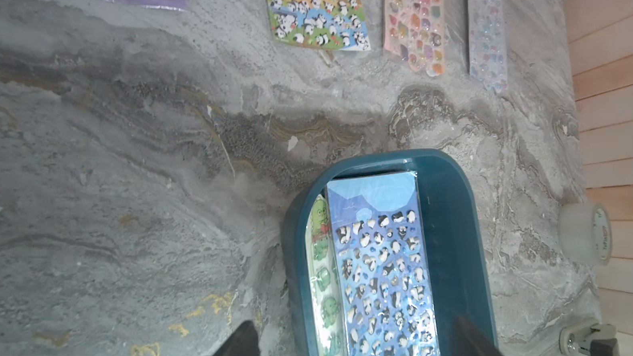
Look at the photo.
Q1. Camera distance of the dark teal storage box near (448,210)?
Options: 24.3 centimetres | 11.4 centimetres | 51.9 centimetres
A1. 24.3 centimetres

Q2. Determine the left-right offset of the dark teal storage box from the fingertips.
Options: 8.4 centimetres to the left | 8.4 centimetres to the right
A2. 8.4 centimetres to the right

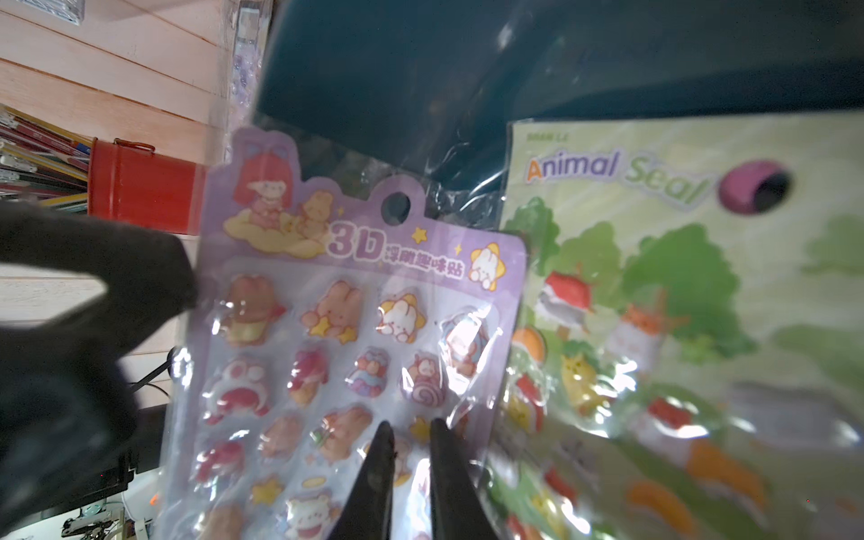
Q3. Camera distance of the green Animal Seal sheet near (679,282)?
Options: 12.8 centimetres | 6.0 centimetres
A3. 6.0 centimetres

Q4. Determine the left-right offset of the green Animal Seal sheet from the fingertips.
Options: 5.2 centimetres to the left | 5.2 centimetres to the right
A4. 5.2 centimetres to the right

